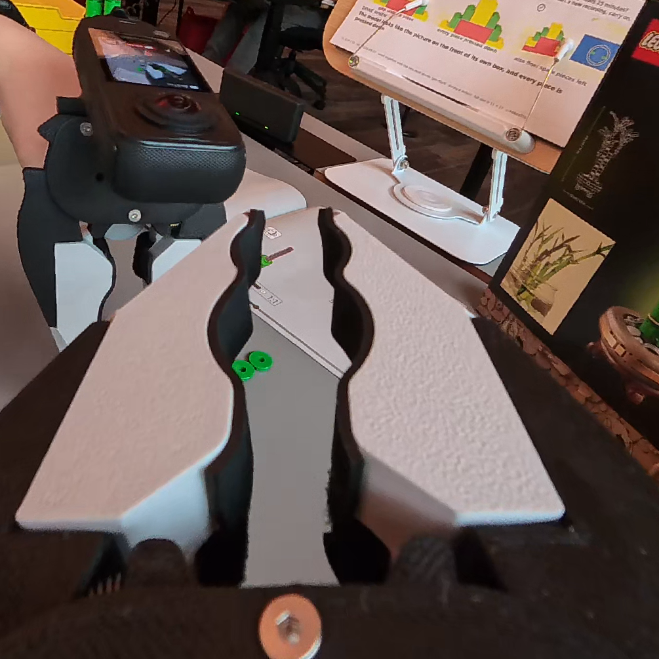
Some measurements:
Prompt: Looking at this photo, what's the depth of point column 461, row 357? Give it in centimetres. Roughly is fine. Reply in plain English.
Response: From where the picture was taken, point column 461, row 357 is about 9cm away.

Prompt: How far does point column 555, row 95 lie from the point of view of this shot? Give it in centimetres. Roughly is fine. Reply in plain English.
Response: The estimated depth of point column 555, row 95 from the camera is 45cm.

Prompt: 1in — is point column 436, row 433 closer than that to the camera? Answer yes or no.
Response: no

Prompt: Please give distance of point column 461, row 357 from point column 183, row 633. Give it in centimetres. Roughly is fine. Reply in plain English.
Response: distance from point column 461, row 357 to point column 183, row 633 is roughly 6cm

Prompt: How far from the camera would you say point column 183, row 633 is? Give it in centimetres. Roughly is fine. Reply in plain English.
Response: The range from the camera to point column 183, row 633 is 5cm.

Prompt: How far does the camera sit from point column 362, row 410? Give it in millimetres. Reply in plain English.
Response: Point column 362, row 410 is at a depth of 80mm.

